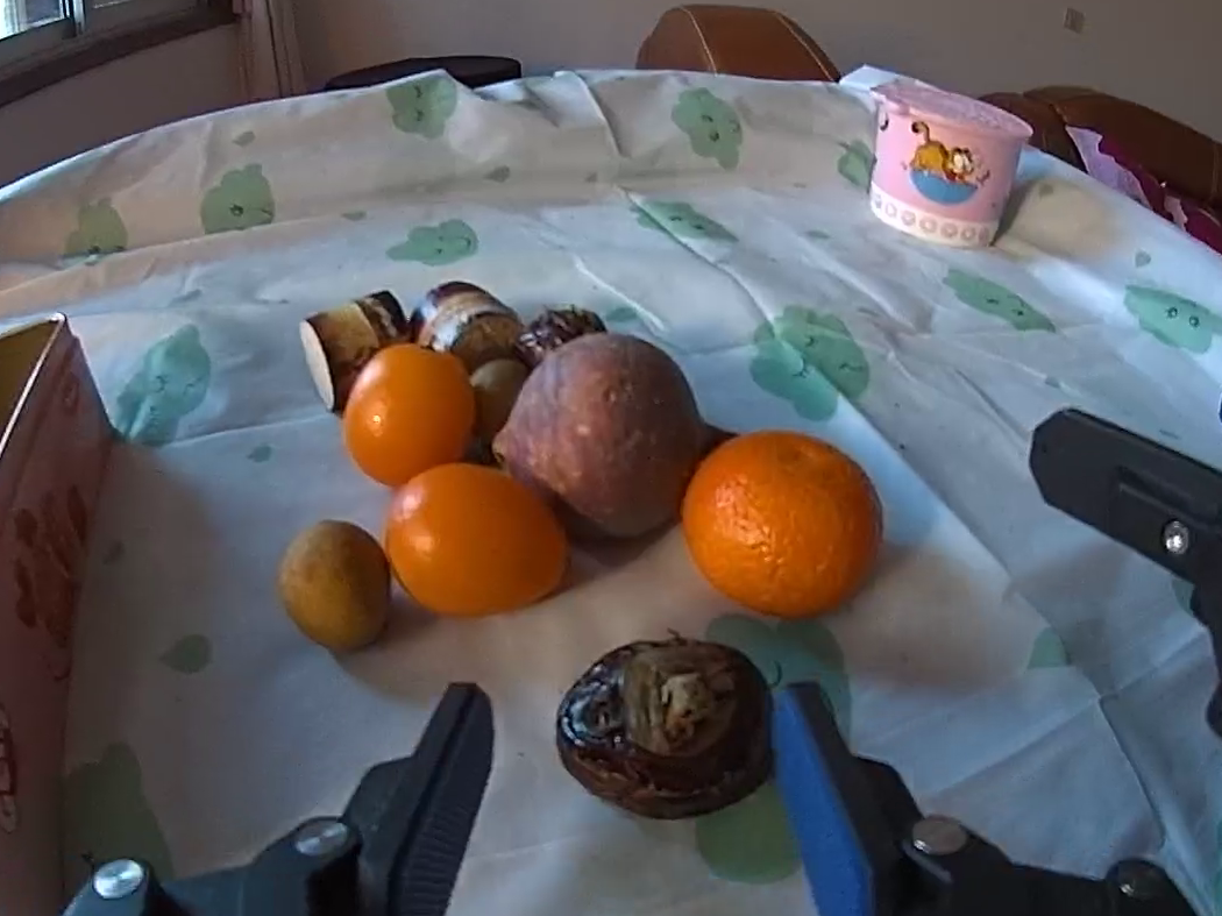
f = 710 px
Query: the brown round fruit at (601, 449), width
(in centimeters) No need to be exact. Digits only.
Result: 4
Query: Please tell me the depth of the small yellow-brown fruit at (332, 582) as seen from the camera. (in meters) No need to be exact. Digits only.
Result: 0.14
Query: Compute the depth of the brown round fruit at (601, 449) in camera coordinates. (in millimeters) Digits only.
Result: 153
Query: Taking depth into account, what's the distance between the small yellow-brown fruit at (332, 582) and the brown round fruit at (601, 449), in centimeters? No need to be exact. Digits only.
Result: 6
